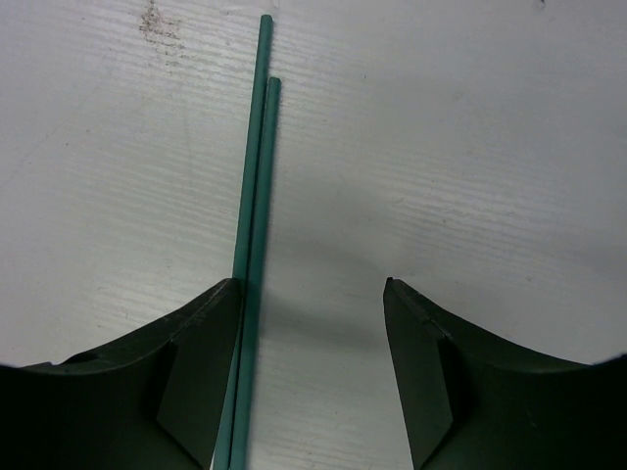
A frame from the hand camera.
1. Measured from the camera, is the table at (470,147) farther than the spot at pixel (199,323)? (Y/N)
Y.
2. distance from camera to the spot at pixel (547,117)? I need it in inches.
5.7 in.
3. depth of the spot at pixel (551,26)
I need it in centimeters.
14.0 cm.
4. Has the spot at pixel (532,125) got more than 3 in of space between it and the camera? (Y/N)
Y.
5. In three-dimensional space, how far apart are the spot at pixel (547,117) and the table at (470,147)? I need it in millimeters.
31 mm.
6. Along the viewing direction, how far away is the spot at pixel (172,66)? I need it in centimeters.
14.3 cm.
